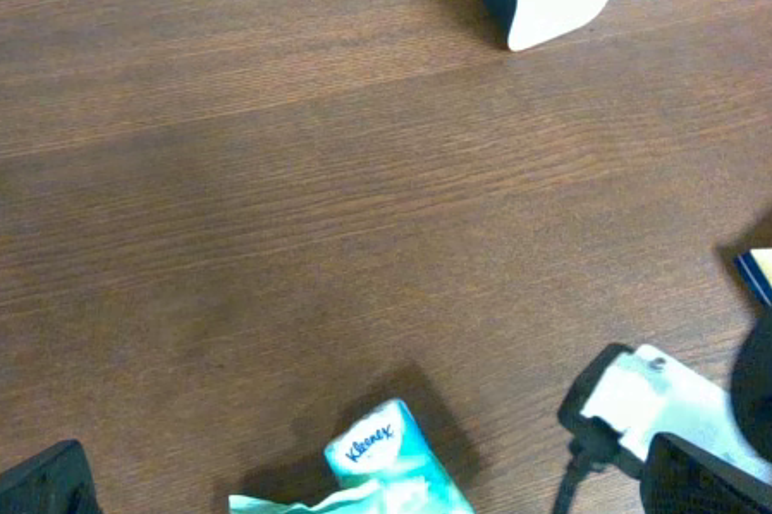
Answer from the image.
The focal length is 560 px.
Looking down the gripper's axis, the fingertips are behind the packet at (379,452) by 16.0cm.
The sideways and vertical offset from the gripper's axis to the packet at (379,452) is 0.4cm right and 15.1cm down.
